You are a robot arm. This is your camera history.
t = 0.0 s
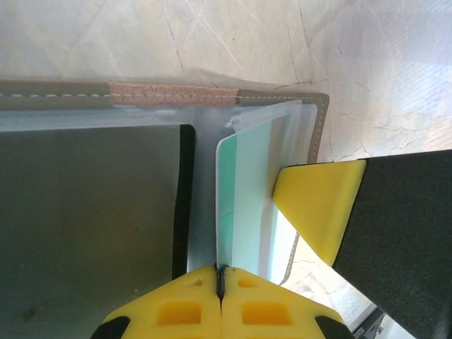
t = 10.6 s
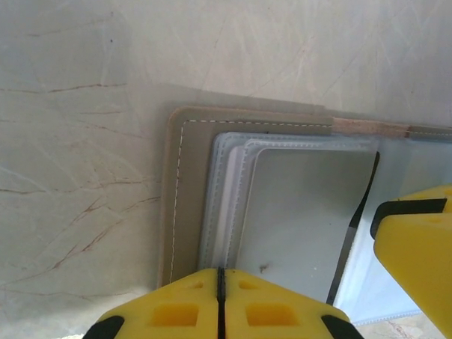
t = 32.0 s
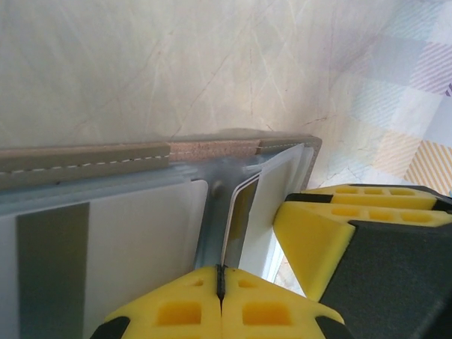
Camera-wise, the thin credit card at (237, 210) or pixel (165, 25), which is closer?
Pixel (165, 25)
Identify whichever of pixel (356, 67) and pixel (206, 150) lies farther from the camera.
Pixel (356, 67)
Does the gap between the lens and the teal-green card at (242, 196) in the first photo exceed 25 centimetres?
Nope
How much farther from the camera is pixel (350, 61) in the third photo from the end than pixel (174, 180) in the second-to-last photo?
6.0 centimetres
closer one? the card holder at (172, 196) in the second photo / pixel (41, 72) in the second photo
Pixel (41, 72) in the second photo
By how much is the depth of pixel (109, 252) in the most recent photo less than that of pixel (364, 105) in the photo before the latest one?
4.9 centimetres
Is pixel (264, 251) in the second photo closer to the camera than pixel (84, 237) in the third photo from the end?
Nope
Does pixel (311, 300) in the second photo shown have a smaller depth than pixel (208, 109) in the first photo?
Yep
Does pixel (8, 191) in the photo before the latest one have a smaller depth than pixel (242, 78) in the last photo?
Yep
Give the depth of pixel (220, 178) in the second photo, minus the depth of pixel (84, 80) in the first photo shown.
2.1 centimetres
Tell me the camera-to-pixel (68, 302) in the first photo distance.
7.8 centimetres
